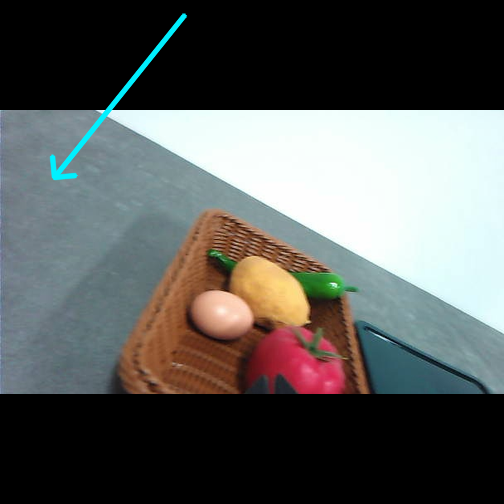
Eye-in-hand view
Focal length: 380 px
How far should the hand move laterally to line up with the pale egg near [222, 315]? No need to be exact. 4 cm to the left.
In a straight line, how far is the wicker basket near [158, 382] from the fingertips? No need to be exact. 12 cm.
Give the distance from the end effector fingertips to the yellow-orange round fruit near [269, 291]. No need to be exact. 25 cm.
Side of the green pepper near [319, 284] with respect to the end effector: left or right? Right.
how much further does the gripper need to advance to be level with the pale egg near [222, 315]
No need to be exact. 20 cm.
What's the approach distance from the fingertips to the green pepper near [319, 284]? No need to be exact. 30 cm.
